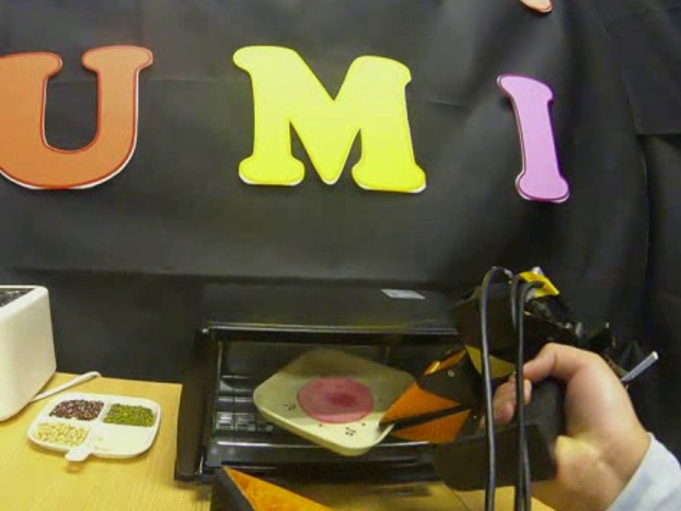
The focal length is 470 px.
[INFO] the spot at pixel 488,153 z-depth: 855 millimetres
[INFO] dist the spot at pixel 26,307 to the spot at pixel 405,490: 533 millimetres
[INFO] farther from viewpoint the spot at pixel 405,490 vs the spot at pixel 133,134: the spot at pixel 133,134
